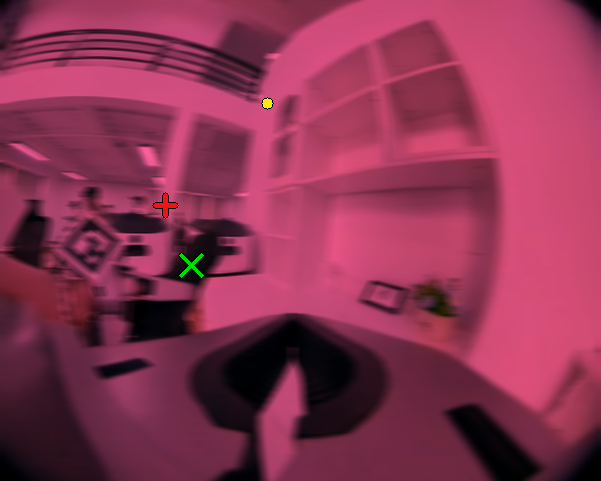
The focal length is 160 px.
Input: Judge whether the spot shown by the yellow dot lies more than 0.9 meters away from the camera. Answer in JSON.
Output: {"estimate": true}
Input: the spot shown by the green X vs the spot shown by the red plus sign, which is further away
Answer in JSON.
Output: {"estimate": "spot shown by the red plus sign"}
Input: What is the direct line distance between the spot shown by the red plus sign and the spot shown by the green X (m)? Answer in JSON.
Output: {"estimate_m": 1.785}
